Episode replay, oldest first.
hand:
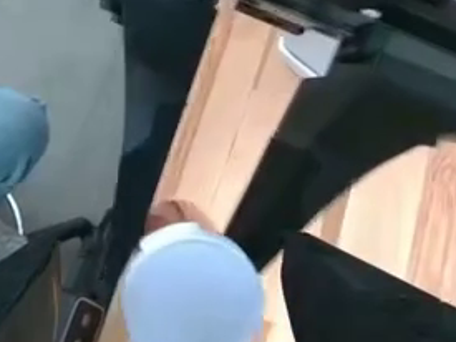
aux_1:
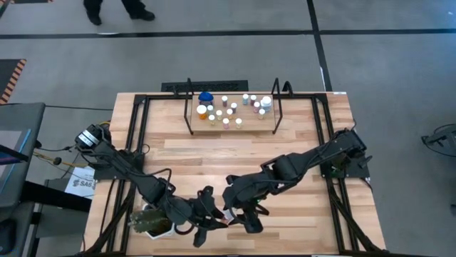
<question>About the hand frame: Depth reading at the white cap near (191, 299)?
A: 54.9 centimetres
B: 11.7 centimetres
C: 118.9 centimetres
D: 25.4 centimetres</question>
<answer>B</answer>
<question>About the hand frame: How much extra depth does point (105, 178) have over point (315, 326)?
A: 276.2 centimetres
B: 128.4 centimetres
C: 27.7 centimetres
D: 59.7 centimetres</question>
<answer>B</answer>
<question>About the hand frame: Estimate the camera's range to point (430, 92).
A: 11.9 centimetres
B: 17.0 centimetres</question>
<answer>A</answer>
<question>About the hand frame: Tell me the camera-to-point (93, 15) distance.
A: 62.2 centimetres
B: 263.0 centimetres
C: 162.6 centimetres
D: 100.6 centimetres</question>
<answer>C</answer>
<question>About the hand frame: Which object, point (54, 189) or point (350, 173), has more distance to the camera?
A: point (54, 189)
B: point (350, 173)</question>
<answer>A</answer>
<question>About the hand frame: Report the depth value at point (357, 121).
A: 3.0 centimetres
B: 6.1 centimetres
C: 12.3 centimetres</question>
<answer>C</answer>
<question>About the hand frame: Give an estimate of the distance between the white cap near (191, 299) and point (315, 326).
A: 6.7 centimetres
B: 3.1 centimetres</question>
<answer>B</answer>
